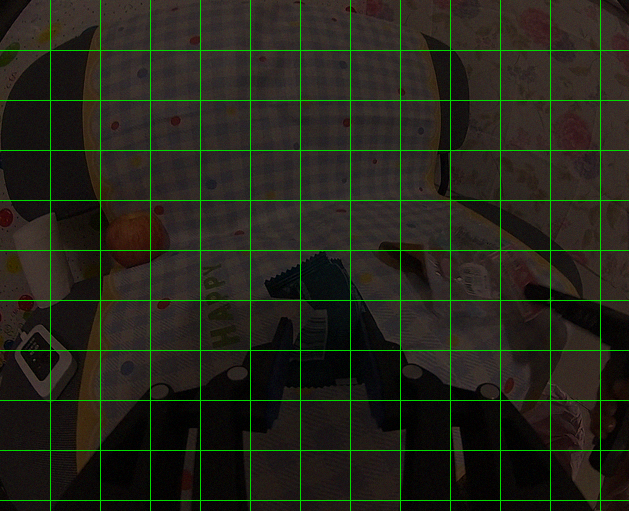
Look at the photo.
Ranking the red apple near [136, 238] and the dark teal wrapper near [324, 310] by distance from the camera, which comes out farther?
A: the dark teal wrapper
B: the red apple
B: the red apple
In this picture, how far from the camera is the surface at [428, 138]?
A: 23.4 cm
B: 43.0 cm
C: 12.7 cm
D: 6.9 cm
B: 43.0 cm
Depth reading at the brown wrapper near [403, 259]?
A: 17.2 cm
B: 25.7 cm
B: 25.7 cm
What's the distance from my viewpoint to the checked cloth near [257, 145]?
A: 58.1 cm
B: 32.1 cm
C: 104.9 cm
B: 32.1 cm
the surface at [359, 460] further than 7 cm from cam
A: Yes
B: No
A: Yes
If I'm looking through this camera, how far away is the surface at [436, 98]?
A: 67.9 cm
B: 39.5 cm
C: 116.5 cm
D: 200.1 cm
B: 39.5 cm
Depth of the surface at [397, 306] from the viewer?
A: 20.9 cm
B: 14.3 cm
A: 20.9 cm
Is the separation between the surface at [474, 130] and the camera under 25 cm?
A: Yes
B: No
B: No
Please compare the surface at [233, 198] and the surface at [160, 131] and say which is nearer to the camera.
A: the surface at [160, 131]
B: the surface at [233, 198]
A: the surface at [160, 131]
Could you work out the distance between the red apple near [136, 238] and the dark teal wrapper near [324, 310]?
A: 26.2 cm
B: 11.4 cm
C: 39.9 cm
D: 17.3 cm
A: 26.2 cm
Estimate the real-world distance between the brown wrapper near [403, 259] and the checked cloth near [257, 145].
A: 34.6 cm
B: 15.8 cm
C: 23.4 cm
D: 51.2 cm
C: 23.4 cm
